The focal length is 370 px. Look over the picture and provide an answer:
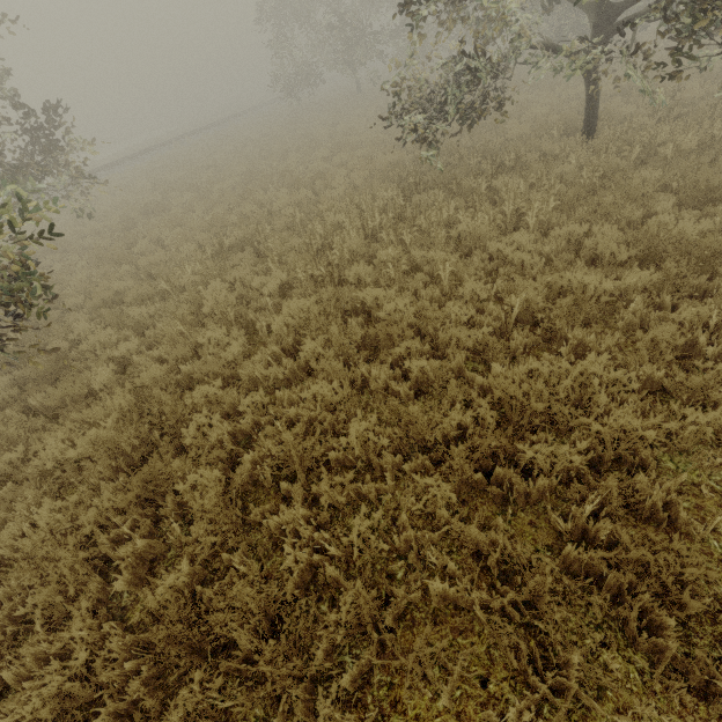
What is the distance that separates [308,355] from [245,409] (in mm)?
1141

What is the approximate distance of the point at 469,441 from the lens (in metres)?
3.76

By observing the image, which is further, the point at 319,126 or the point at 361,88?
the point at 361,88

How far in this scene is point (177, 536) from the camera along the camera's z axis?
3984mm

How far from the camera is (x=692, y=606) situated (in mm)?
2401

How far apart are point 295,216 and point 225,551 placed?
27.3 ft

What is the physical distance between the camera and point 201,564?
378 centimetres

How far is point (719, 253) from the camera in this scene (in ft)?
16.6

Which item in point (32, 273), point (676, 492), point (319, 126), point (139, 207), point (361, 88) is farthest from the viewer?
point (361, 88)

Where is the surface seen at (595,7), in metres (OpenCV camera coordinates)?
(5.37, -8.09, 8.50)

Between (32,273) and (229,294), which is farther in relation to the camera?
(229,294)

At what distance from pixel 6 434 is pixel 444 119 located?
10803 mm

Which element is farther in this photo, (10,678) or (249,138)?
(249,138)

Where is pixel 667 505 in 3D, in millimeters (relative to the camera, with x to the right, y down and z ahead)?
(2651, 1250, 3181)

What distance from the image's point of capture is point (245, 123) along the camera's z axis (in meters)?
32.1

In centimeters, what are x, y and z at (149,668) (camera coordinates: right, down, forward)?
(-177, 257, 309)

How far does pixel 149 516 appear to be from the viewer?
432 centimetres

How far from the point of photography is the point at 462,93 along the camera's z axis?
8.73 meters

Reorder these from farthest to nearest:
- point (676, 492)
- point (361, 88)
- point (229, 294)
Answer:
point (361, 88) → point (229, 294) → point (676, 492)
